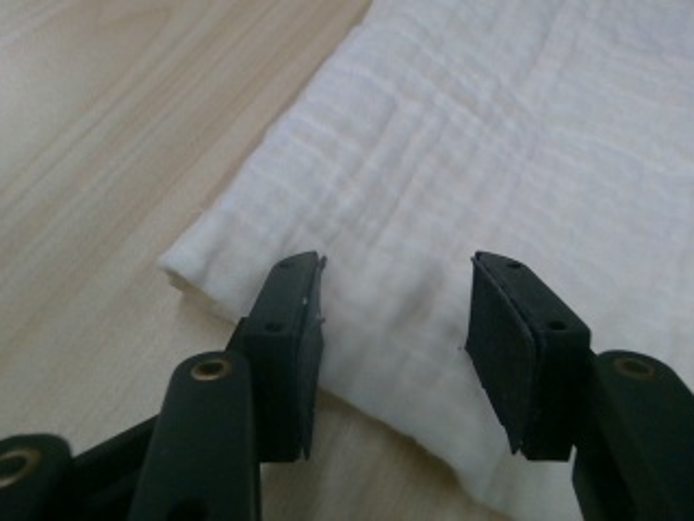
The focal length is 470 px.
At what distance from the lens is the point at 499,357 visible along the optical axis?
0.083 m

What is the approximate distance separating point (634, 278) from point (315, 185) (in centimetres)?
9.0

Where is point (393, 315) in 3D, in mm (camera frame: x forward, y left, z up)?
(105, -10, -12)

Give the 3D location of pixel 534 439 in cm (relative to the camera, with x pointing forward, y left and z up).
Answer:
(7.4, -3.0, -2.8)

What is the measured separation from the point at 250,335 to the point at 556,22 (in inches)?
7.34

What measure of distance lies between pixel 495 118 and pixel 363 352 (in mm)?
96

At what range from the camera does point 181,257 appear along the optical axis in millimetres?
121

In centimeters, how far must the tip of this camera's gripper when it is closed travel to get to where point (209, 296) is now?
4.6

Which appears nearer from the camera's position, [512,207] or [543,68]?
[512,207]

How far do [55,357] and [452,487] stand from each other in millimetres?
98

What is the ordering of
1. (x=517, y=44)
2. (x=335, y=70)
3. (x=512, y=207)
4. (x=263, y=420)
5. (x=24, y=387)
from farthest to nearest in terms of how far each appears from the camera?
(x=517, y=44)
(x=335, y=70)
(x=512, y=207)
(x=24, y=387)
(x=263, y=420)

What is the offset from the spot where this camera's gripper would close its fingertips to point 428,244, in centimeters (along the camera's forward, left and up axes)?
(0.5, -1.0, 1.2)

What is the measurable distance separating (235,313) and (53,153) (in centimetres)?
7.6

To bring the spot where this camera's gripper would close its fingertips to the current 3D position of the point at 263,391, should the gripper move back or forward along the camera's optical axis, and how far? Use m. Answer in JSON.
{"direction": "back", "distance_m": 0.041}

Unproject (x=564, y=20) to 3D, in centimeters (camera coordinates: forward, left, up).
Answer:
(18.9, -8.9, 9.7)

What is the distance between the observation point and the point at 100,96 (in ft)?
0.478

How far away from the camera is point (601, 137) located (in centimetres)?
16.3

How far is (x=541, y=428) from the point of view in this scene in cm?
7.4

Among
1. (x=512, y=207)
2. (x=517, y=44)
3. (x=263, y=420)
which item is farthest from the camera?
(x=517, y=44)

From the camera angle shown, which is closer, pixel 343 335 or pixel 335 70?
pixel 343 335

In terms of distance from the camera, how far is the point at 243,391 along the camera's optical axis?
0.210 feet

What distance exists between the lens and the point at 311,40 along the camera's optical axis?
0.550 ft

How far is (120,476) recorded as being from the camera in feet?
0.207

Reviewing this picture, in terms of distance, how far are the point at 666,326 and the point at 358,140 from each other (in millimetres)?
95

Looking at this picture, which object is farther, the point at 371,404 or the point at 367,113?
the point at 367,113

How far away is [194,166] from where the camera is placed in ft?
0.453

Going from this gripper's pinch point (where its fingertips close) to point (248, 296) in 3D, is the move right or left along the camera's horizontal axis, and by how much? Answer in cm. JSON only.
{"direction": "left", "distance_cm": 3.3}
